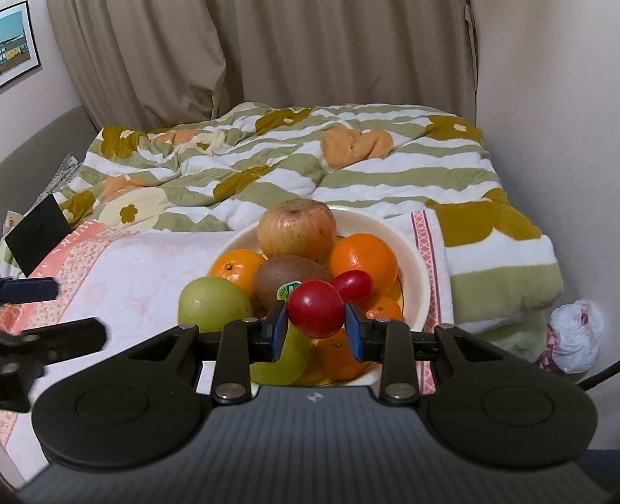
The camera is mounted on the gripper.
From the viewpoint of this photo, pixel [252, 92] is 126.3 centimetres away.
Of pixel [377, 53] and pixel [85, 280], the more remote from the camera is pixel [377, 53].
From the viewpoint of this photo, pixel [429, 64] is 105.9 centimetres away.
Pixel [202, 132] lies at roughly 109.1 centimetres from the camera.
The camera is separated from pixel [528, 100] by 59.8 centimetres.
